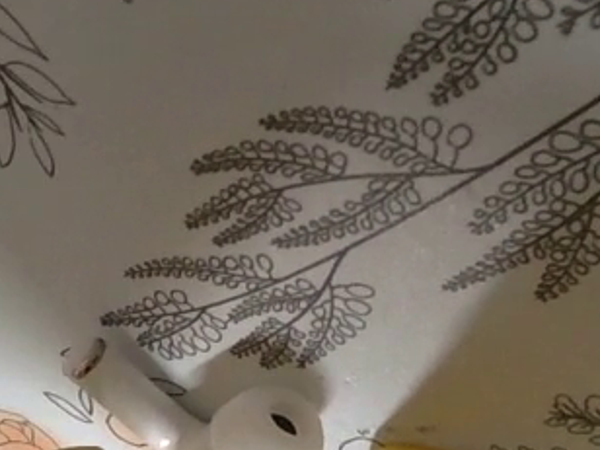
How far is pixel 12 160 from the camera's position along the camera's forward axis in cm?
7.8

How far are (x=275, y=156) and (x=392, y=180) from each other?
0.011m

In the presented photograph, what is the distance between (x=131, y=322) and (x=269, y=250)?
0.023 meters

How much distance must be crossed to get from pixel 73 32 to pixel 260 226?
2.5 centimetres

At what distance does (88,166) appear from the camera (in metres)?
0.076

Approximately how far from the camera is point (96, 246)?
0.272 ft

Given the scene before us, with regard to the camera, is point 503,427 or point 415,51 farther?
point 503,427

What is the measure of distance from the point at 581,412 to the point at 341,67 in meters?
0.044

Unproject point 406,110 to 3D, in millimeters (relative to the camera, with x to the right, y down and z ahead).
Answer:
(9, -9, 62)

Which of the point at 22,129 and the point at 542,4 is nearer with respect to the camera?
the point at 542,4

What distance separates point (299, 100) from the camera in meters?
0.064

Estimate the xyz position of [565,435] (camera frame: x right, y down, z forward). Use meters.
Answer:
(0.027, 0.022, 0.082)

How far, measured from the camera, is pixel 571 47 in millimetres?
56

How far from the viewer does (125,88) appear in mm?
68

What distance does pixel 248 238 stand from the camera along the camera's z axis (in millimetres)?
76

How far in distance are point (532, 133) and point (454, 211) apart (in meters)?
0.010

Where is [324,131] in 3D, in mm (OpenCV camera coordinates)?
(2, -8, 66)

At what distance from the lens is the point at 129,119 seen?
0.231 ft

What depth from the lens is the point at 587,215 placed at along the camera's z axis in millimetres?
64
